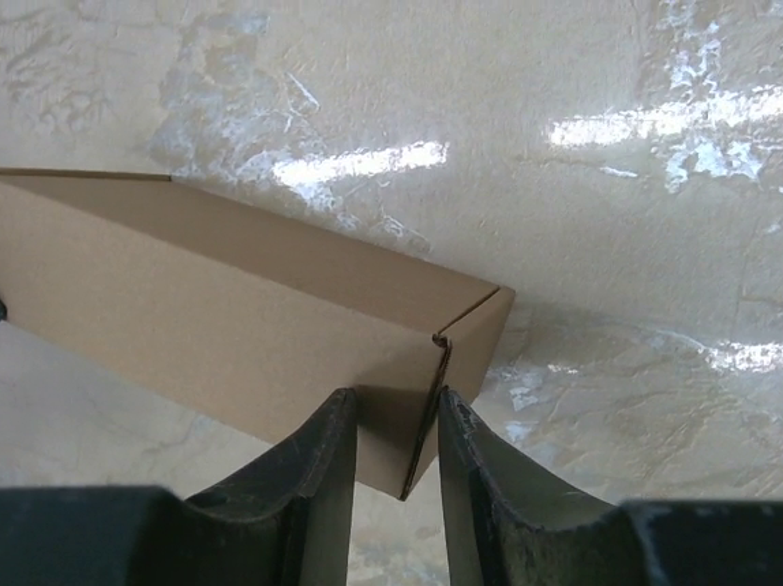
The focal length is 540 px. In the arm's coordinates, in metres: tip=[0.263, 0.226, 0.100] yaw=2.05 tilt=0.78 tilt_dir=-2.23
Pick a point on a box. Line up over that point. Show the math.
Box: at (238, 310)
Spot straight below the gripper: (397, 399)
Error right in the picture ≈ -0.047 m
Error up in the picture ≈ 0.024 m
Picture right, in the arm's axes = (cos(yaw), sin(yaw)) = (cos(2.05), sin(2.05)) = (-0.461, 0.887)
Picture up, in the arm's axes = (-sin(yaw), cos(yaw)) = (-0.887, -0.461)
Move = error right * picture right + error up * picture up = -0.047 * (-0.461, 0.887) + 0.024 * (-0.887, -0.461) = (0.000, -0.053) m
New position = tip + move = (0.263, 0.226) + (0.000, -0.053) = (0.263, 0.173) m
Length of the move = sqrt(0.000^2 + (-0.053)^2) = 0.053 m
Already lined up (within 0.02 m)? 0.053 >= 0.02, so no
